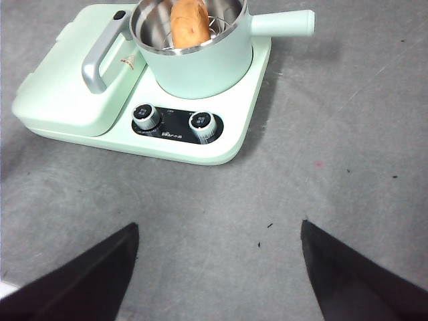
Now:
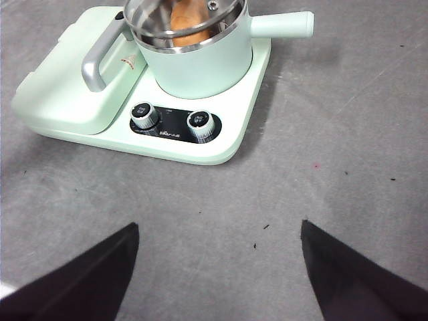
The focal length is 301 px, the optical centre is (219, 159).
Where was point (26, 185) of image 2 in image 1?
[30, 187]
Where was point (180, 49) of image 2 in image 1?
[180, 50]
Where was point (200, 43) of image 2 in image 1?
[201, 45]
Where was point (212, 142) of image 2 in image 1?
[215, 143]
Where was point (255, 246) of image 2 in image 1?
[259, 245]
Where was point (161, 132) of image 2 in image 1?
[163, 133]
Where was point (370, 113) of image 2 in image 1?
[372, 110]
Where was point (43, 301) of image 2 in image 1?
on the gripper
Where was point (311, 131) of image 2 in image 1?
[313, 129]
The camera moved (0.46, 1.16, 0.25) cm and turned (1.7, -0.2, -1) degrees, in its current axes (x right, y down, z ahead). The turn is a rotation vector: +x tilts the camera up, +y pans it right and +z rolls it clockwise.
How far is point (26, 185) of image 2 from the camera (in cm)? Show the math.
Same point in image 1: (30, 187)
Lens distortion: small
Corrected for the turn = (30, 187) rotated by (-1.7, 0.2, 1) degrees = (30, 193)
Shift in y = 193 − 185 = 8 px, too small to triangulate
Depth ≈ 47.4 cm
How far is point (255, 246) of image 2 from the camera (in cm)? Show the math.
Same point in image 1: (259, 245)
Lens distortion: small
Corrected for the turn = (259, 245) rotated by (-1.7, 0.2, 1) degrees = (259, 255)
Shift in y = 255 − 246 = 9 px, too small to triangulate
Depth ≈ 35.8 cm
